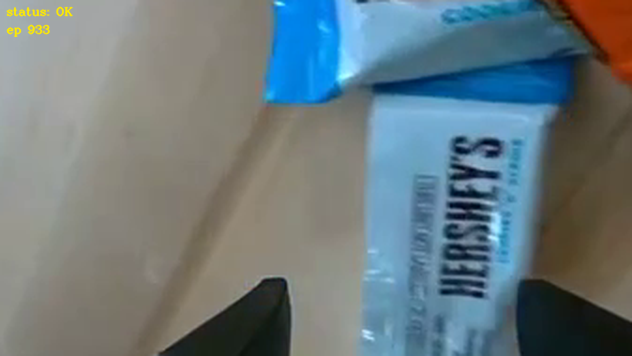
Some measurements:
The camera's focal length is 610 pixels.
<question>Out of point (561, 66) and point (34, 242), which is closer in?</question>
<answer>point (561, 66)</answer>
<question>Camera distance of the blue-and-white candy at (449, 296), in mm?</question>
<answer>112 millimeters</answer>
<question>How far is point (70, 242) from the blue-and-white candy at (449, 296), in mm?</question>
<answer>86 millimeters</answer>
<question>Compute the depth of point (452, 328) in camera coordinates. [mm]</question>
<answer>114 millimeters</answer>
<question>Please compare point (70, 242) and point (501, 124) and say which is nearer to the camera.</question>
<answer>point (501, 124)</answer>
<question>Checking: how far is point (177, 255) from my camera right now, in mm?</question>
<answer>134 millimeters</answer>
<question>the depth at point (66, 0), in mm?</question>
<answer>122 millimeters</answer>
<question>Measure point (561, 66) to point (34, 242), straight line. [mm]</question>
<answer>119 millimeters</answer>
